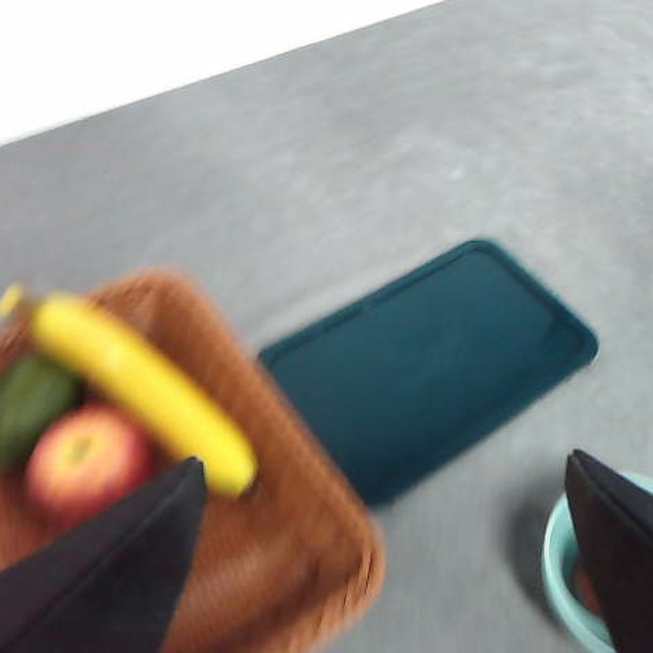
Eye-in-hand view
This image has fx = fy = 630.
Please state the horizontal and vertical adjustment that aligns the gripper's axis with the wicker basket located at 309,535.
5.2 centimetres to the left, 20.7 centimetres down.

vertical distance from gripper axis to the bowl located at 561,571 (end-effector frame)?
24.1 centimetres down.

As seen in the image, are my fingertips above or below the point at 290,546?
Above.

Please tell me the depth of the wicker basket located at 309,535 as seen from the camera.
41.5 centimetres.

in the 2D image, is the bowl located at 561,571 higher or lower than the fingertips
Lower.

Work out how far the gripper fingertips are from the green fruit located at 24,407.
36.6 centimetres.

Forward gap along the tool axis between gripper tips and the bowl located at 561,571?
24.0 centimetres.

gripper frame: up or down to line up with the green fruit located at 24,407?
Down.

